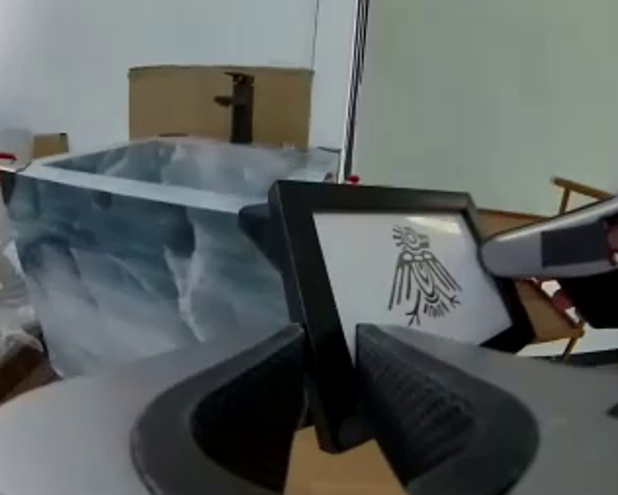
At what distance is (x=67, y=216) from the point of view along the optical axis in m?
0.341

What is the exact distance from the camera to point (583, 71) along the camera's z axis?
2.289ft

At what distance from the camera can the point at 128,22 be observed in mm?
721

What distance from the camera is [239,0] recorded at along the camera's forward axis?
0.643 meters

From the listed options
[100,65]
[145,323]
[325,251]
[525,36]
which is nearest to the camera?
[325,251]

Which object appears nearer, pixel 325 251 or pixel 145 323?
pixel 325 251

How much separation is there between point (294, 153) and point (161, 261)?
16.91 inches

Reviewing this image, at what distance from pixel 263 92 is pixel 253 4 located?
10.49 inches

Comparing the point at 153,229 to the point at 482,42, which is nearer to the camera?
the point at 153,229

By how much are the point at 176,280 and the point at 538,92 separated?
1.196 m

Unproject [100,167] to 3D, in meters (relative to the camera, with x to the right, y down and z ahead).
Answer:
(-0.425, -0.144, 0.520)

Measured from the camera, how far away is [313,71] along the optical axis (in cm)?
68.9

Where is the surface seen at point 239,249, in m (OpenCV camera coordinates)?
(-0.071, 0.003, 0.302)

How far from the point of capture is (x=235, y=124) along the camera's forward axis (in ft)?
2.220

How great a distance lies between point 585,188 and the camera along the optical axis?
0.593 metres

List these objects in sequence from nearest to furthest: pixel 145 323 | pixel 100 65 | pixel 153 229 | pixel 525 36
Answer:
1. pixel 153 229
2. pixel 145 323
3. pixel 525 36
4. pixel 100 65

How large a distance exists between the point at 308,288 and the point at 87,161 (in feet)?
1.928

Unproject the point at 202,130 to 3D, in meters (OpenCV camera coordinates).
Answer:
(-0.321, -0.336, 0.801)

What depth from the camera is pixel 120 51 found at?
769 mm

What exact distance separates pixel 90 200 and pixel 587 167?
4.800 feet

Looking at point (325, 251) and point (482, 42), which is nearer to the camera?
point (325, 251)

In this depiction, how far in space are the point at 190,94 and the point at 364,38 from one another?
1.922ft

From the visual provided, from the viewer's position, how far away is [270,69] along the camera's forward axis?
0.699 m
